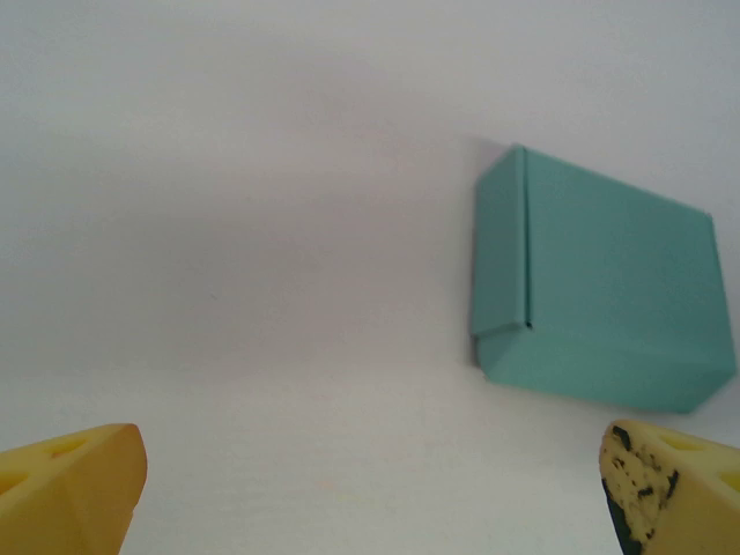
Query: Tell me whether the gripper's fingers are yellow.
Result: Yes, both gripper fingers are yellow.
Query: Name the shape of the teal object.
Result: A rectangular box shape
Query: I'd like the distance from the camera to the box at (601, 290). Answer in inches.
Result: 8.8 inches
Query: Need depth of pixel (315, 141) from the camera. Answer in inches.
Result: 9.7 inches
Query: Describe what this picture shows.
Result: A closed teal box sits on a plain whitish surface, with two yellow gripper fingers visible at the bottom corners, the right one marked with dark patches.
